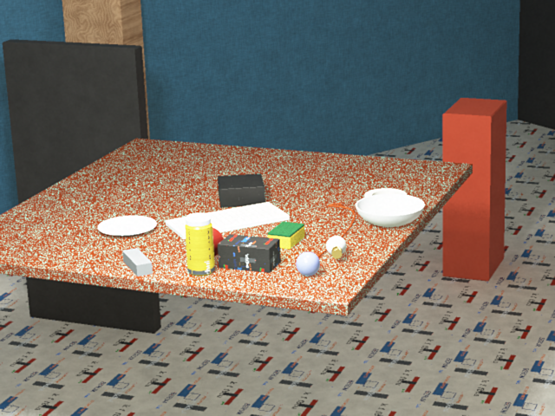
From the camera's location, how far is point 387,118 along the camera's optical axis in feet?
22.176

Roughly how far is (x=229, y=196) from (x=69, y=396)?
3.287ft

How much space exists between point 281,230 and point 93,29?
2.296m

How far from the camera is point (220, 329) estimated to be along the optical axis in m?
4.766

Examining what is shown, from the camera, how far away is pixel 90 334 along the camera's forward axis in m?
4.764

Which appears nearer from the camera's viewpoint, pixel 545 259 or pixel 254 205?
pixel 254 205

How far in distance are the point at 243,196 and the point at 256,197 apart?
0.117 feet

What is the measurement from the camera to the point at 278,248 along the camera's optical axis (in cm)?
330.0

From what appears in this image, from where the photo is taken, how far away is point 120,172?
4089mm

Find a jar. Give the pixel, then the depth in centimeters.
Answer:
(199,244), 322.3 centimeters

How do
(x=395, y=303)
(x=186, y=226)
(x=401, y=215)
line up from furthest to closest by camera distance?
1. (x=395, y=303)
2. (x=401, y=215)
3. (x=186, y=226)

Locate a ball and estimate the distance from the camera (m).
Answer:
(308,263), 3.197 m

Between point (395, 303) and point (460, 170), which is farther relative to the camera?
point (395, 303)

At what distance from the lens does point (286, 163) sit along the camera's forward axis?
4121mm

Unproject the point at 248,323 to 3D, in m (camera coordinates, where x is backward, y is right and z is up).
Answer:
(-4.808, -0.102, -0.408)

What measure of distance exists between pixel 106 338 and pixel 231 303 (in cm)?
50.6

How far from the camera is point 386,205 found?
3.637m

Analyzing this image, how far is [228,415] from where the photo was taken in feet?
13.601

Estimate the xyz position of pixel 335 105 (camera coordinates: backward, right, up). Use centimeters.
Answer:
(-655.4, 27.7, 49.3)
